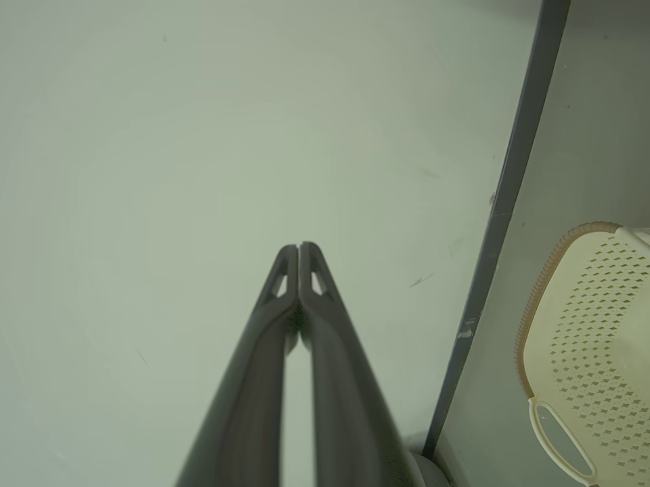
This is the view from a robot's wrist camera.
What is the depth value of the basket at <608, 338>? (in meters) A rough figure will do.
About 0.49 m.

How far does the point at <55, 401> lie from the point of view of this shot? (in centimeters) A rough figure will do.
Around 71 cm.

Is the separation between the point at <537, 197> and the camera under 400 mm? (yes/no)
No

